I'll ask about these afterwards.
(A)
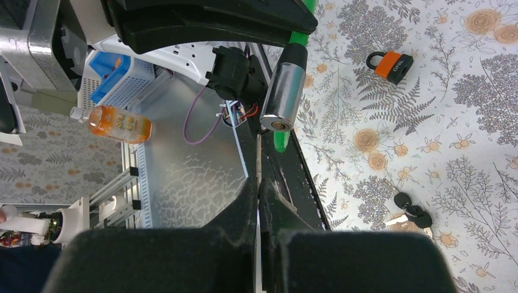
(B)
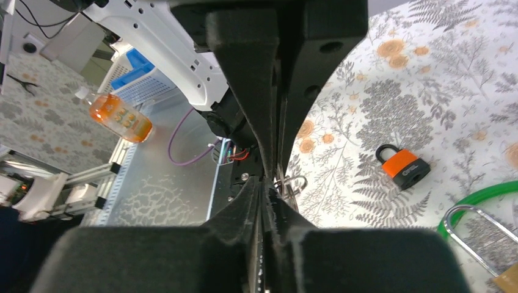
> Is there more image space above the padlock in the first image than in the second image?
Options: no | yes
no
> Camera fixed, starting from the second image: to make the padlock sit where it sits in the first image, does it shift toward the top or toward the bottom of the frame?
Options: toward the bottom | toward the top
toward the top
